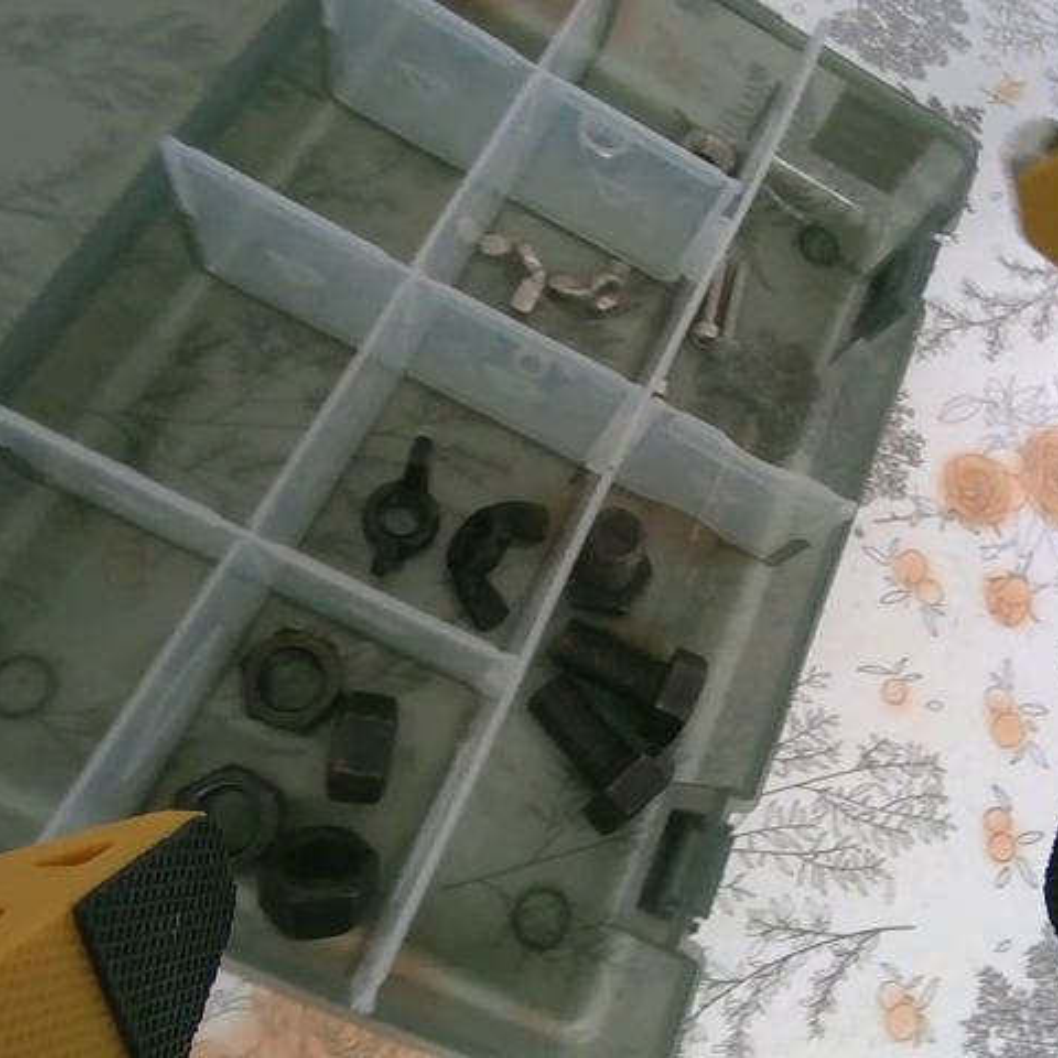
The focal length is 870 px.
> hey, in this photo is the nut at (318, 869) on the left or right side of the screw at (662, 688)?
left
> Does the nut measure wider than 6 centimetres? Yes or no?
No
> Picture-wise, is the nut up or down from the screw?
down
